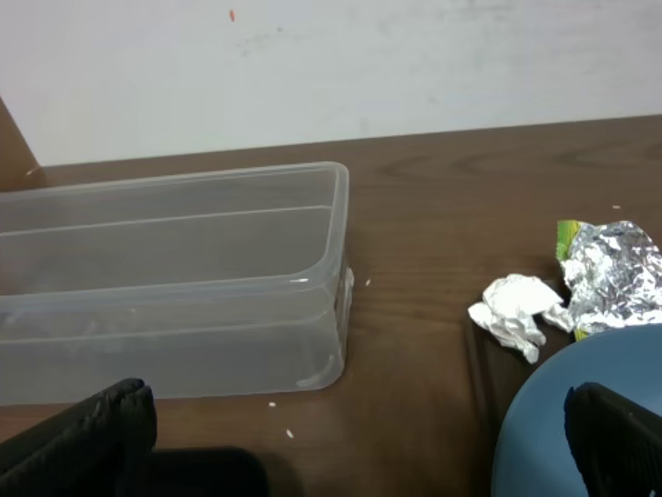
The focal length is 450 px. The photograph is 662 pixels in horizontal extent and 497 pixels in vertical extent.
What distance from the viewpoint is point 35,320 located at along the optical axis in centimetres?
25.7

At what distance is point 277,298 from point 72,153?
0.58 metres

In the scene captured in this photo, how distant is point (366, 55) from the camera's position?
0.54 m

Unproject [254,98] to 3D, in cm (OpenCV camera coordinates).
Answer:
(-9.8, -19.4, 58.7)

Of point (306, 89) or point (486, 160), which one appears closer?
point (486, 160)

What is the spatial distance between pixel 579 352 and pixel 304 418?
16.0 cm

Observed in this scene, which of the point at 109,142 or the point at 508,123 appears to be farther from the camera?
the point at 109,142

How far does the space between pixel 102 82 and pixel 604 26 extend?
619mm

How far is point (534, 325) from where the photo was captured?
269 mm

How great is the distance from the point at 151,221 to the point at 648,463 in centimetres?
34.7

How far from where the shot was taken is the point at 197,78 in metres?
0.58

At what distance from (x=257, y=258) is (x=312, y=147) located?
28.0cm

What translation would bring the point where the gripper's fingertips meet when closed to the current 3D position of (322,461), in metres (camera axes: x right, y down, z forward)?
(-0.010, 0.083, 0.150)

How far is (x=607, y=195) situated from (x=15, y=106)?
2.453 ft

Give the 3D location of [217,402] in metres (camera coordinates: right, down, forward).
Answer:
(-0.072, 0.098, 0.290)

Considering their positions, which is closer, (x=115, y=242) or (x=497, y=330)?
(x=497, y=330)

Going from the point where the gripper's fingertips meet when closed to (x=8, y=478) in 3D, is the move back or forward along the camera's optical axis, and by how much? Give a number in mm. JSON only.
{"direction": "back", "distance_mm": 34}

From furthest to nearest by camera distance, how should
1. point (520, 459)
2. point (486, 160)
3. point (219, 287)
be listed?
point (486, 160)
point (219, 287)
point (520, 459)

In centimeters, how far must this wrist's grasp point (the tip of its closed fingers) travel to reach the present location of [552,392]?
17.5

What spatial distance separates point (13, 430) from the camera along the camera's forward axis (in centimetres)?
29.9

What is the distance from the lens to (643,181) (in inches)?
16.21

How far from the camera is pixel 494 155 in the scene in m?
0.50

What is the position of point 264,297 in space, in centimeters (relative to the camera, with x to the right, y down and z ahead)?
(-3.4, 2.5, 23.4)

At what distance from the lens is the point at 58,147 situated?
66.9 cm

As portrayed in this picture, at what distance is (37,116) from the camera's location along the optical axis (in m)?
0.65

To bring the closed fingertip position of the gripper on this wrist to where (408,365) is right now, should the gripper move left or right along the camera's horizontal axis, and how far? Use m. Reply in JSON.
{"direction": "right", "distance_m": 0.046}

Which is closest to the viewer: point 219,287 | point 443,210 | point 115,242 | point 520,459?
point 520,459
